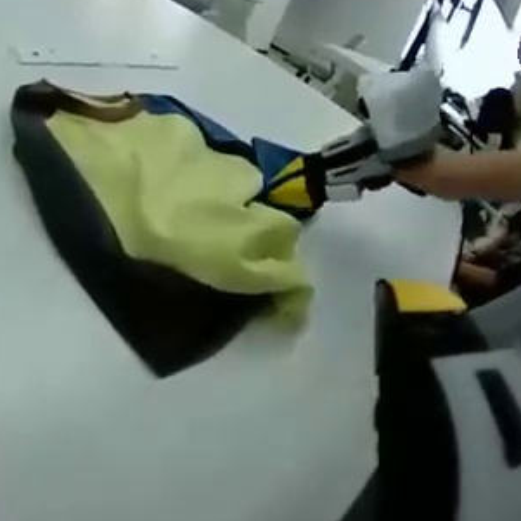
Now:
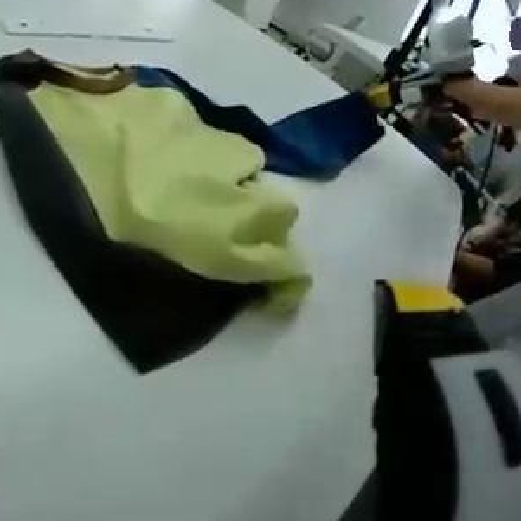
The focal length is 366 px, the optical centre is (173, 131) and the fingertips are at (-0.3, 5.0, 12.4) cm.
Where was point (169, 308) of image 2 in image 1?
[183, 319]
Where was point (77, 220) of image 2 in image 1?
[97, 240]
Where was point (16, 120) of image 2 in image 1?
[36, 148]
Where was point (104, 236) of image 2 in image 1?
[123, 254]
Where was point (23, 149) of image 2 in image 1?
[44, 176]
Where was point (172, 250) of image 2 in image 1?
[185, 265]
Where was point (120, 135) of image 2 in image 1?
[133, 161]
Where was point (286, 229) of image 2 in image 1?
[291, 243]
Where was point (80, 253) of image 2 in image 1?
[101, 270]
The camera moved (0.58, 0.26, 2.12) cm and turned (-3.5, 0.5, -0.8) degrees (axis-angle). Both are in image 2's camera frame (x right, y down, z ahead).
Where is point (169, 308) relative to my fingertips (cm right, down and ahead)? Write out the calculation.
In image 1: (183, 319)
Lens distortion: too large to triangulate
Estimated depth ≈ 20.4 cm
Right of the camera ≈ -0.3 cm
Down from the camera ≈ 10.7 cm
From the fingertips = (right, down, depth) − fingertips = (-0.3, 10.7, 20.4) − (-0.3, 5.0, 12.4) = (0.0, 5.7, 8.0) cm
Would the fingertips close on that exact spot? no
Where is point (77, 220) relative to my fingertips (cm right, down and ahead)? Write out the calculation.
In image 1: (97, 240)
Lens distortion: small
Corrected for the turn = (97, 240) rotated by (3.5, -0.5, 0.8) degrees = (94, 215)
Shift in x = 94 − 77 = 17 px
Pixels from centre = 94 − 173 = -79 px
Depth = (focal length × move right − pixels from centre × move ahead) / shift = (366 × 0.58 − (-79) × 2.12) / 17 = (212.28 − (-167.48)) / 17 = 379.76 / 17 = 22.3 cm
Right of the camera ≈ -6.2 cm
Down from the camera ≈ 5.7 cm
From the fingertips = (right, down, depth) − fingertips = (-6.2, 5.7, 22.3) − (-0.3, 5.0, 12.4) = (-5.9, 0.7, 9.9) cm
Would the fingertips close on that exact spot? no
